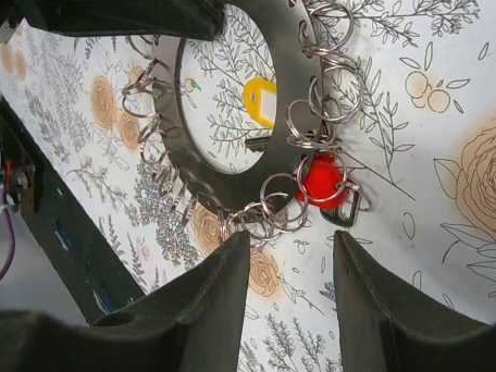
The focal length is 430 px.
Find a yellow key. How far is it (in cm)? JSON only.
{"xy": [258, 93], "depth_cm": 21.1}
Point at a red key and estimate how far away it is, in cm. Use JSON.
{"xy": [323, 180], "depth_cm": 18.5}
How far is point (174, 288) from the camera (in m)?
0.09
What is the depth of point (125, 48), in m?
0.28
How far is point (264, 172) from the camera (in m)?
0.21
